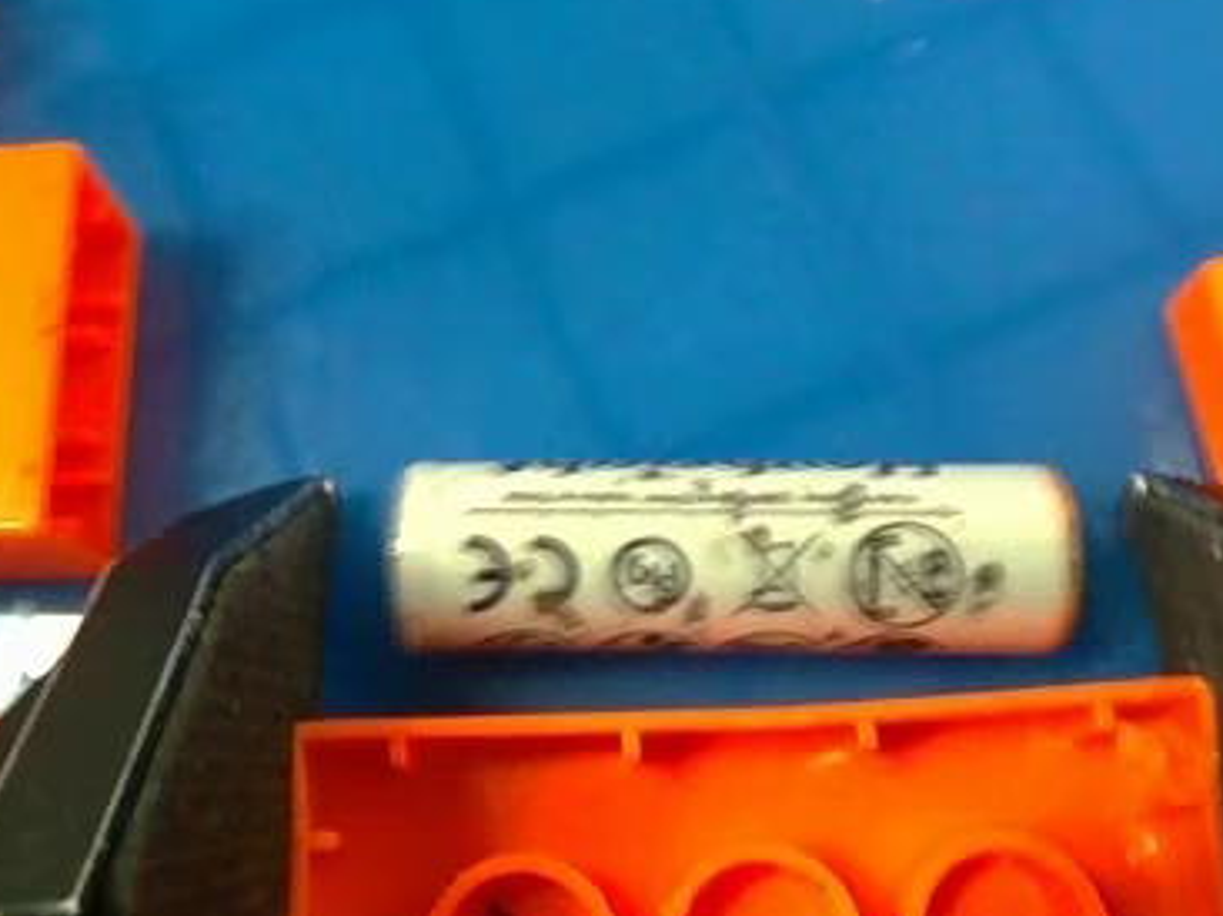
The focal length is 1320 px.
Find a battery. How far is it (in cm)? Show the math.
Location: (512, 556)
Opposite edges: (389, 555), (1080, 560)
Span in pixels = sqrt((1080 - 389)**2 + (560 - 555)**2) = 691 px
Real span ~ 5.2 cm
Depth = focal length * real span / span in pixels = 1320 * 5.2 / 691 = 9.9 cm
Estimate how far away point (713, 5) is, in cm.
13.0
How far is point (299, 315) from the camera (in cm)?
11.8
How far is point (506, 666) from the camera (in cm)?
10.6
